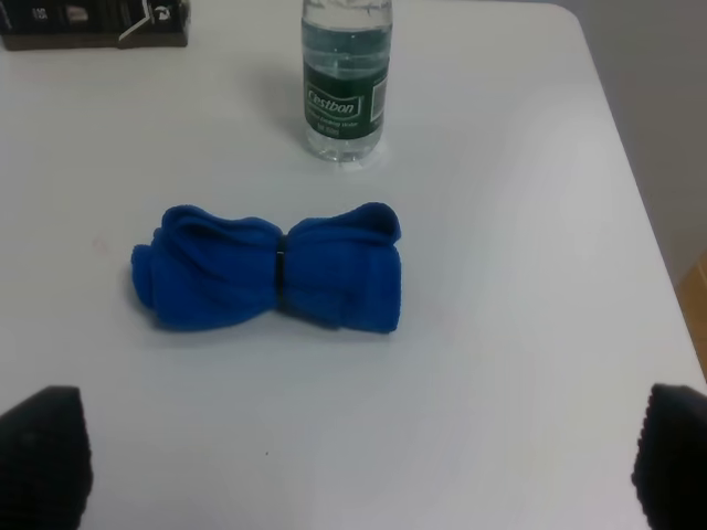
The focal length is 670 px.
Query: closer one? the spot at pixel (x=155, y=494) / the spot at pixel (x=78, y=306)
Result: the spot at pixel (x=155, y=494)
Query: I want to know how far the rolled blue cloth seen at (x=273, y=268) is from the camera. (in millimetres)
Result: 397 millimeters
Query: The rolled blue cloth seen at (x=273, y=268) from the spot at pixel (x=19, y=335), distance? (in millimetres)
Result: 162 millimeters
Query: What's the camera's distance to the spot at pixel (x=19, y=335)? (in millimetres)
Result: 414 millimeters
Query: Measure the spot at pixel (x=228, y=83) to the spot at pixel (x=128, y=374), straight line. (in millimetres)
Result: 275 millimeters
